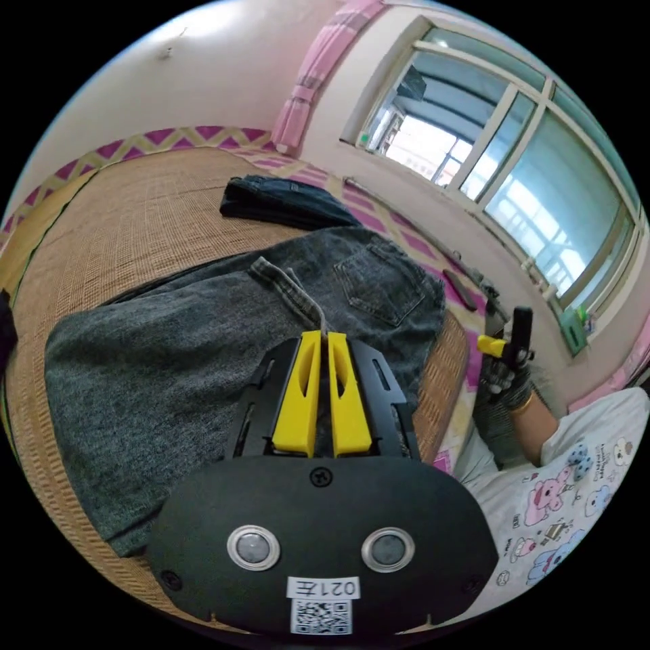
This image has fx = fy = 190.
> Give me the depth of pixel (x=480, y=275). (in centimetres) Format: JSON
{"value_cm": 77.6}
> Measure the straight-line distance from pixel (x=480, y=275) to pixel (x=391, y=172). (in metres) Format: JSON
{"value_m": 0.789}
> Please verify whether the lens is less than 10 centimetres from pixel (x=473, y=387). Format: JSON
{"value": false}
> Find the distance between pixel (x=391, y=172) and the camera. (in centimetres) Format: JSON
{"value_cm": 87.7}
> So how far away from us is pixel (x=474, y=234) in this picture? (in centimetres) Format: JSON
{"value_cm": 76.6}
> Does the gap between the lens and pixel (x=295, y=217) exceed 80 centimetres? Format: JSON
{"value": false}
